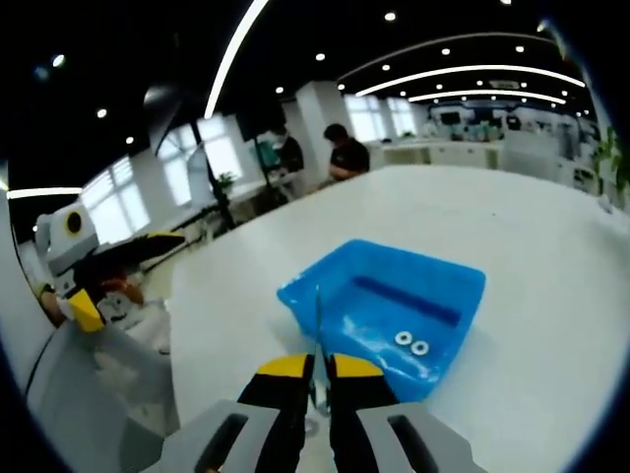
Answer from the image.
the point at (438, 375) z distance from camera: 86 mm.
range to the point at (378, 269): 238 mm.
closer: the point at (365, 259) or the point at (212, 205): The point at (365, 259).
